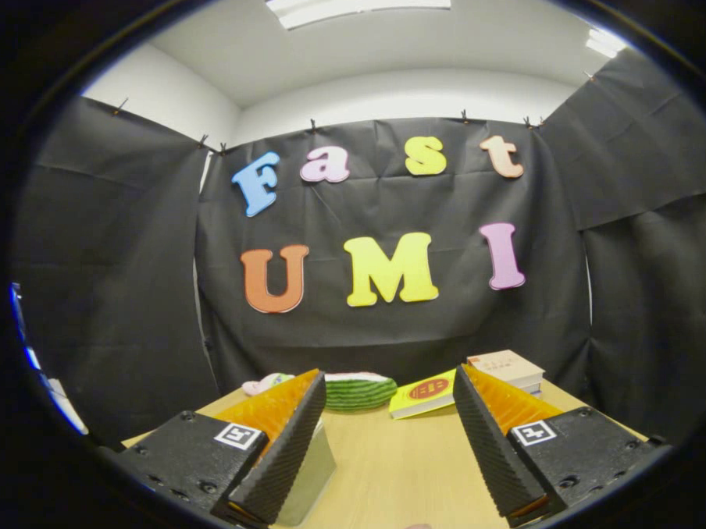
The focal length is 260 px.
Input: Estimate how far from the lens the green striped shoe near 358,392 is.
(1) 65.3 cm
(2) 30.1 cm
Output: 1
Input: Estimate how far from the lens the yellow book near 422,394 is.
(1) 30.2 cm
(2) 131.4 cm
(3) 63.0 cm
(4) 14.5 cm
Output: 3
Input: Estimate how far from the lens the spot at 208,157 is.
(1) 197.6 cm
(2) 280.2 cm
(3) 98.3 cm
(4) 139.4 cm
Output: 4
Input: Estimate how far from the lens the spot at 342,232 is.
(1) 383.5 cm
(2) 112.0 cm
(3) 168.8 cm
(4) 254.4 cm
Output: 2
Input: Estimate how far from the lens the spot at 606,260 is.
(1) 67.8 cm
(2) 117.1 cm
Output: 1
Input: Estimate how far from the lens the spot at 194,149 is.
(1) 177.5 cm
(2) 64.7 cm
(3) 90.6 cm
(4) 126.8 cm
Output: 4
